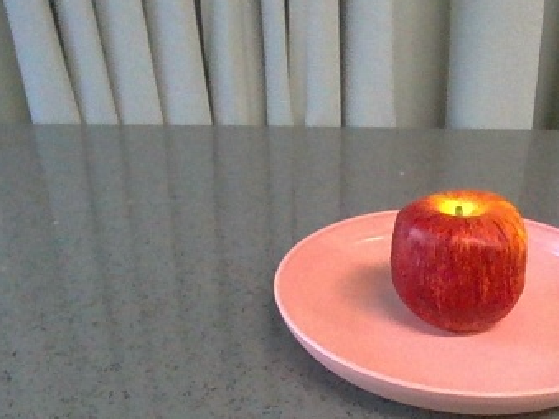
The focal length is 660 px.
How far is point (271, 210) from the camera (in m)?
0.508
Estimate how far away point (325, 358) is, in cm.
29.0
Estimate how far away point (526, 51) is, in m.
0.685
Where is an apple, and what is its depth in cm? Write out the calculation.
Pixel: (460, 241)
Opposite edges: (459, 190), (459, 332)
Apparent size = 332 − 190 = 142 px
True size ≈ 7.3 cm
Depth = focal length × true size ÷ apparent size = 660 × 7.3 ÷ 142 = 33.9 cm
